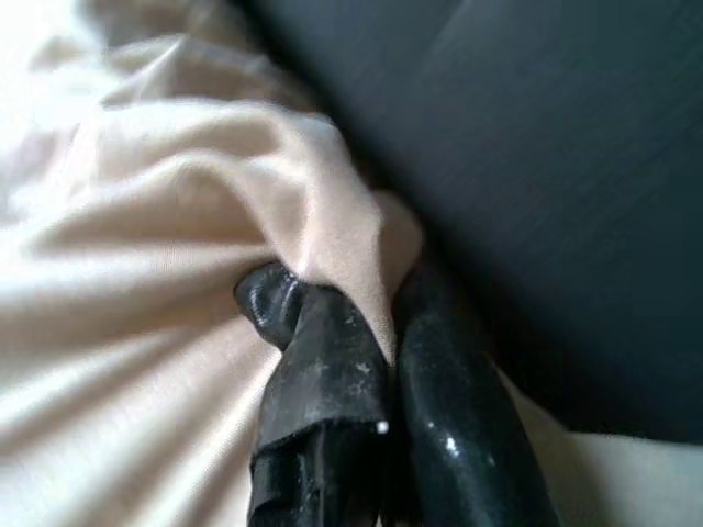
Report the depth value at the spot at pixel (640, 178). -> Approximately 13.2 cm.
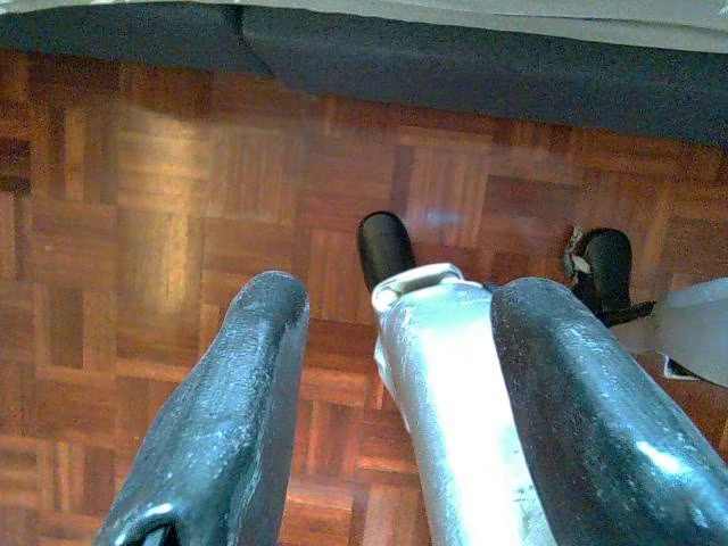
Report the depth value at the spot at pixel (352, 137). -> Approximately 63.3 cm.
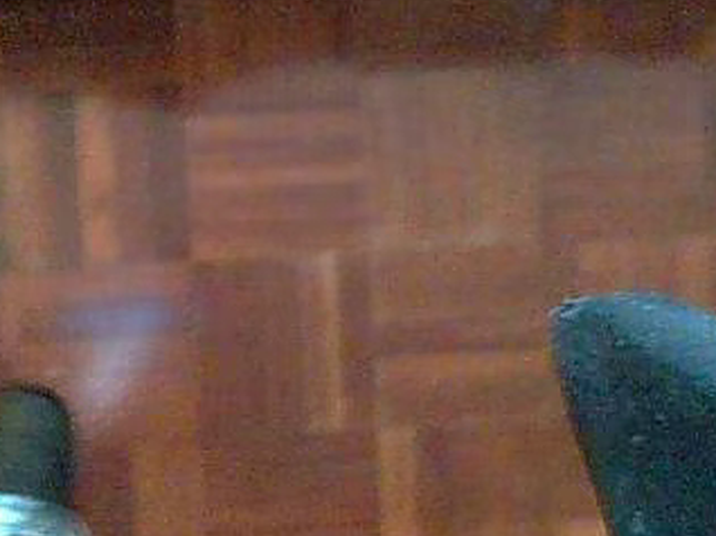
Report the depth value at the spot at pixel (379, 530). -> Approximately 70.5 cm.
